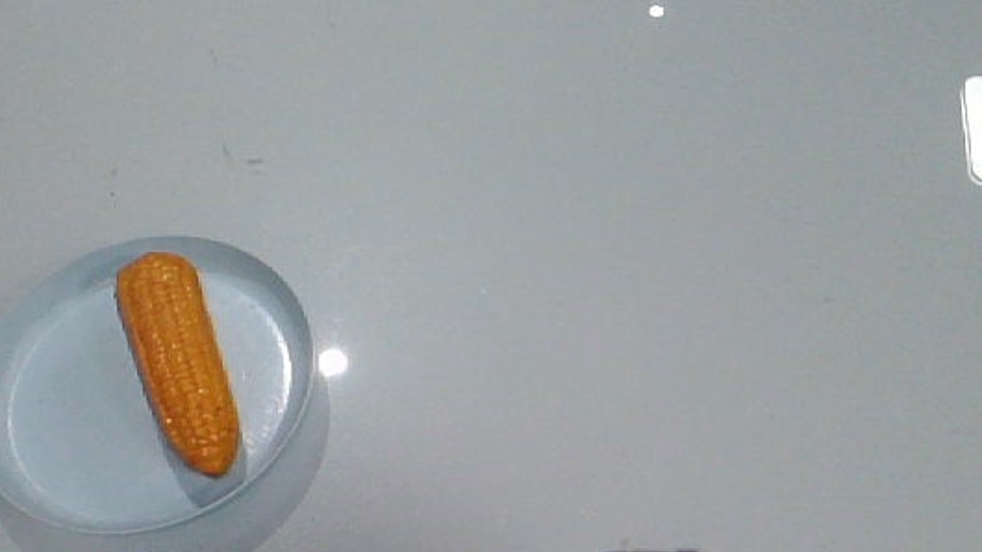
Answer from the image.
Q: Does the right side of the frame lie nearer to the plate seen at (76, 421) than the left side does?
[A] yes
[B] no
A: [B]
Q: Which half, bottom or top, does the corn occupy after the frame is given a three-quarter turn anticlockwise?
[A] bottom
[B] top
A: [B]
Q: If a pan meant to centre the corn went the right way but far too far, which edge of the view would the corn drift toward, right or left?
[A] left
[B] right
A: [B]
